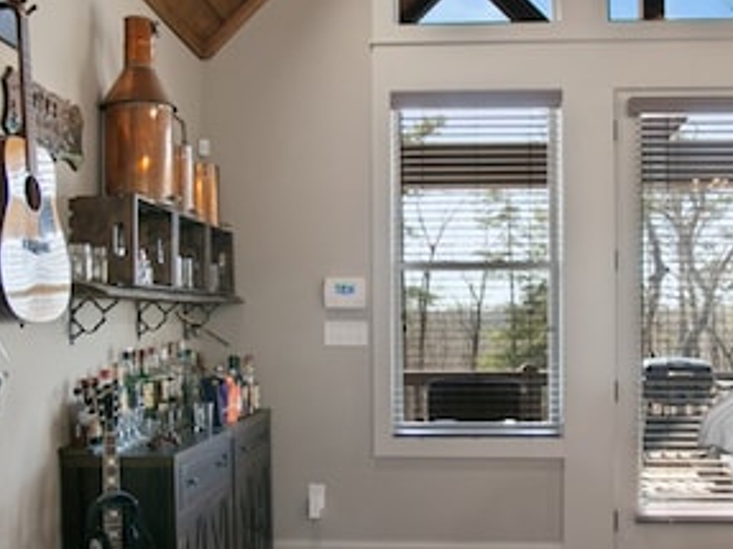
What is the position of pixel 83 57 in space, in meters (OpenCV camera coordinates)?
(-1.02, -0.77, 2.88)

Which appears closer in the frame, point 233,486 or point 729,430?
point 729,430

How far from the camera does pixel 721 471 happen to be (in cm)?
392

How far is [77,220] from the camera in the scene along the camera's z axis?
2.71 m

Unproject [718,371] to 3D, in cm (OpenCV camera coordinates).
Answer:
(181, 50, 392)

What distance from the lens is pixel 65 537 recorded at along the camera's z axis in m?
2.54

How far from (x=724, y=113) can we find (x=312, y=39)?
216cm

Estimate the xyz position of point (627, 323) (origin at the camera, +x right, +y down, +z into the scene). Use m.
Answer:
(1.34, 0.26, 3.95)

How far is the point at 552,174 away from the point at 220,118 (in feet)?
5.78

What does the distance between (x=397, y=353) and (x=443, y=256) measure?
564mm

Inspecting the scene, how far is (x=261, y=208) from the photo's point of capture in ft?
13.5

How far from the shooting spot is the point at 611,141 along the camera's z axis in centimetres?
398

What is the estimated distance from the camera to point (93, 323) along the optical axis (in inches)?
113

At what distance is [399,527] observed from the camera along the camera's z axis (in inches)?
155

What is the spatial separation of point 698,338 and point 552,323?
2.43 ft

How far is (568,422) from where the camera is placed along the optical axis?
3.91m

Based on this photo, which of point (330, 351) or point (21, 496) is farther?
point (330, 351)

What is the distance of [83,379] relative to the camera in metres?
2.73

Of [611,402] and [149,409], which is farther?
[611,402]

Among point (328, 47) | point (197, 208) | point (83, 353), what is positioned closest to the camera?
point (83, 353)

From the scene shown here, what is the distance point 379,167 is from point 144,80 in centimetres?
143

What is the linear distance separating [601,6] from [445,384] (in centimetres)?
210

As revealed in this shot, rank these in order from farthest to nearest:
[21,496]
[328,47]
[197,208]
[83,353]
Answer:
[328,47]
[197,208]
[83,353]
[21,496]
